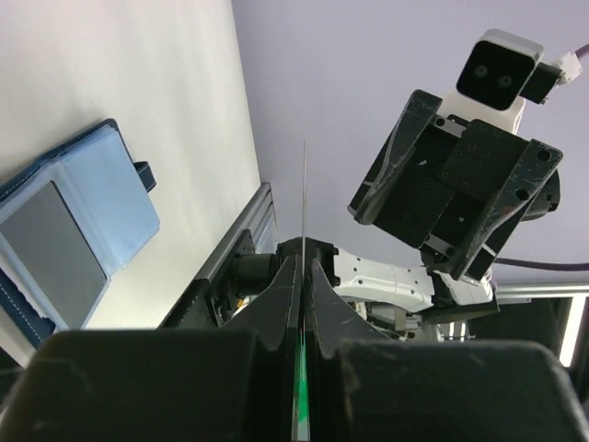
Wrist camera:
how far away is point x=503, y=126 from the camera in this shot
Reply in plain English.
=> Somewhere near 25.7 cm.
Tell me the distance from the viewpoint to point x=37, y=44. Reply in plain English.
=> It's 23.0 cm away.
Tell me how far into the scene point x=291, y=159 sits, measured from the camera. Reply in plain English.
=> About 78.2 cm.
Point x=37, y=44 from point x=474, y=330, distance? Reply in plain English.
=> My estimate is 107.6 cm.
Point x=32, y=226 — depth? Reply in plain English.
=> I'd estimate 20.0 cm.
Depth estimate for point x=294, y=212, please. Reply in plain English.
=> The depth is 84.0 cm.
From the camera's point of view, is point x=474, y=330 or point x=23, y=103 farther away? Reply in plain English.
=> Point x=474, y=330 is the farther one.
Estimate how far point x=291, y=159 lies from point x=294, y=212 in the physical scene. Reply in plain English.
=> Close to 12.7 cm.
